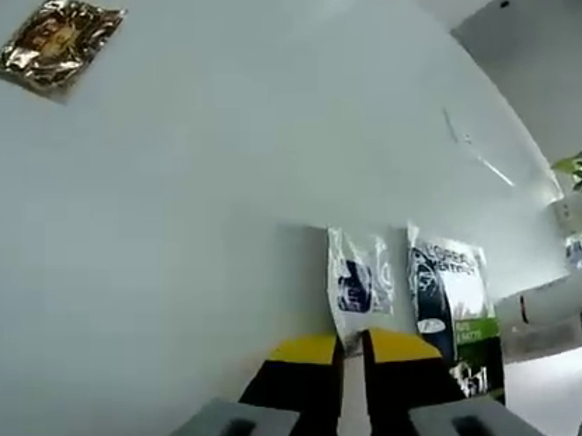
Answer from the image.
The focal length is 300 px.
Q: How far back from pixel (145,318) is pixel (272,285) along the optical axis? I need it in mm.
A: 31
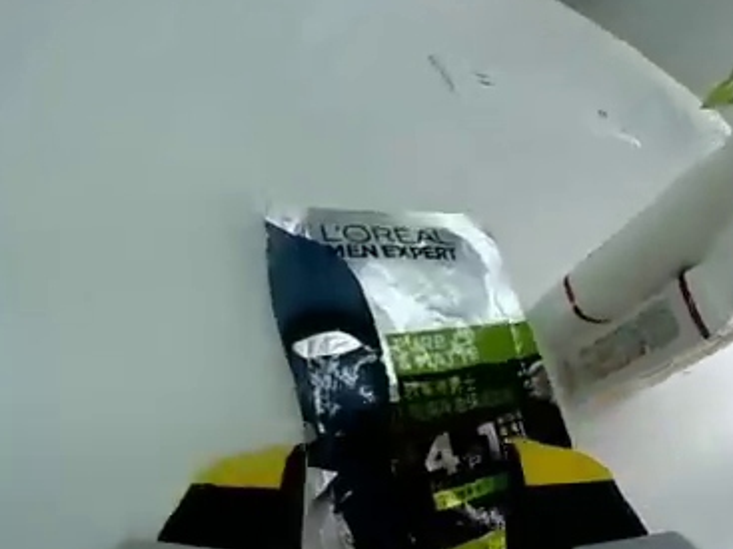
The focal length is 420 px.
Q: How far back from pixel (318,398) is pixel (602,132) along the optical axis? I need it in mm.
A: 241
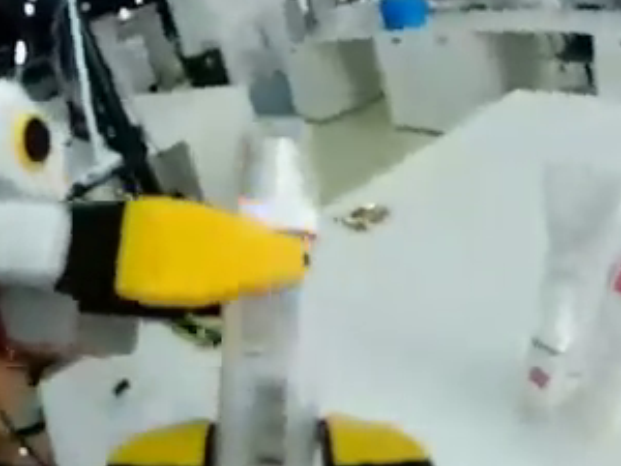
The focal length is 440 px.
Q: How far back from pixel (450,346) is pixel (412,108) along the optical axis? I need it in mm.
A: 2513
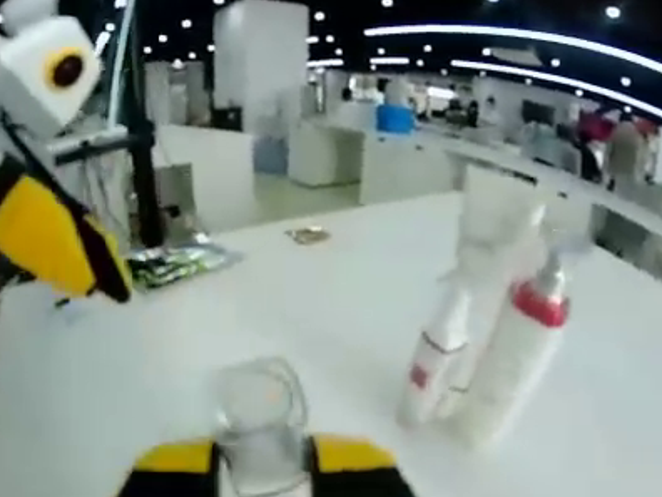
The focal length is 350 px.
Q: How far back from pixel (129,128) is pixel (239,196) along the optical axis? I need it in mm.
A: 1443
